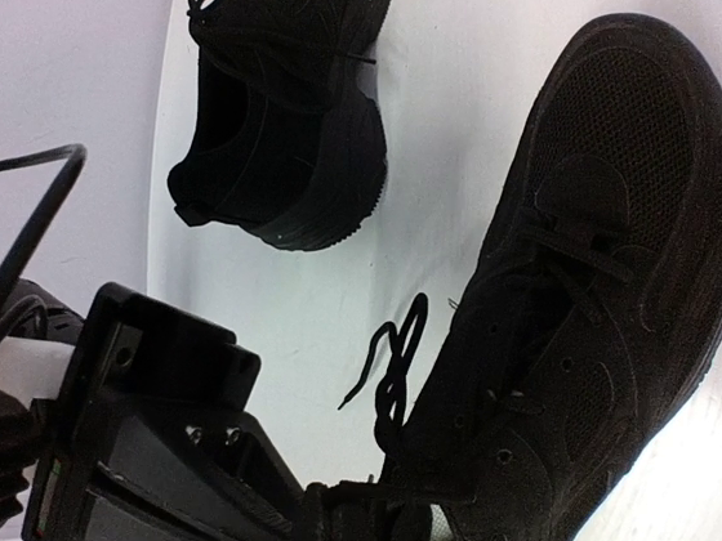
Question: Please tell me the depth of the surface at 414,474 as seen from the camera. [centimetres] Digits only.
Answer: 13.5

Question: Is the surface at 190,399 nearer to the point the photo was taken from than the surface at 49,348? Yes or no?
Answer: No

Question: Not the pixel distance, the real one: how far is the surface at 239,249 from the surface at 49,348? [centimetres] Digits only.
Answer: 28.1

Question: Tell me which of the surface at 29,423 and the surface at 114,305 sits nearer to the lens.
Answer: surface at 29,423

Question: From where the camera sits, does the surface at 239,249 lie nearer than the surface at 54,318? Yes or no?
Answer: No

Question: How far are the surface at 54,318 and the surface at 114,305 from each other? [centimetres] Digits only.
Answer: 5.7

